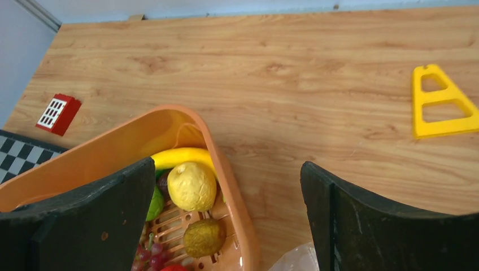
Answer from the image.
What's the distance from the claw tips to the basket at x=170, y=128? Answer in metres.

0.251 metres

